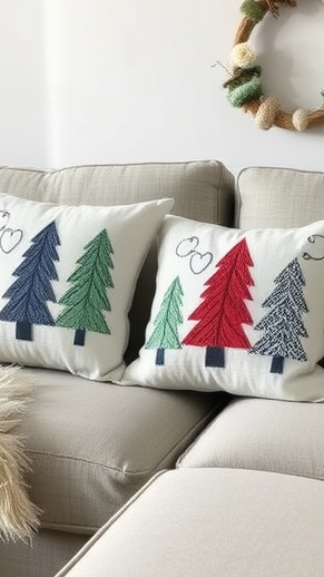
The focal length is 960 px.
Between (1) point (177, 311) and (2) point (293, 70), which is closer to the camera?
(1) point (177, 311)

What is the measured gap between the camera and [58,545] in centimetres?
159

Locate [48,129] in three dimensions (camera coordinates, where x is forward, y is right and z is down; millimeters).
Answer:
(2694, -321, -448)

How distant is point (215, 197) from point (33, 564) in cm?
90

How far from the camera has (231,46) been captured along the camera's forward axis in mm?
2459

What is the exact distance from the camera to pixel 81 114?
104 inches

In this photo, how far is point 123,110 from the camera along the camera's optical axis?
260 centimetres

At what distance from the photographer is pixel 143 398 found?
1799 millimetres

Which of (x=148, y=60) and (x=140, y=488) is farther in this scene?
(x=148, y=60)

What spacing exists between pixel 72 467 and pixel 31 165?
135 centimetres

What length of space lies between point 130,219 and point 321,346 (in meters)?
0.46

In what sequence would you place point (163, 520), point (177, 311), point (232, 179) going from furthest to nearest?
point (232, 179)
point (177, 311)
point (163, 520)

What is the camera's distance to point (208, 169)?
2126 mm

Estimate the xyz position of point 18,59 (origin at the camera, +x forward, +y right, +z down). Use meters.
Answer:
(2.68, -0.41, -0.65)

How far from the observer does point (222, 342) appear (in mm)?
1792

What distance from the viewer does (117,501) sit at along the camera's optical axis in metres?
1.54

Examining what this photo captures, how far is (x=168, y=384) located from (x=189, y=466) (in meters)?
0.30

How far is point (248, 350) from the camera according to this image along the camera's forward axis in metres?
1.78

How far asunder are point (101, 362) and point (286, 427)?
439mm

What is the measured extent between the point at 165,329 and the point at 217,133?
0.84 meters

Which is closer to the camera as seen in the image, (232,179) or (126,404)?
(126,404)

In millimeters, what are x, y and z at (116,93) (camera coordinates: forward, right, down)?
(2600, -124, -532)

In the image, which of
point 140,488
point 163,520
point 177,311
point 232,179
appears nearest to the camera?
point 163,520
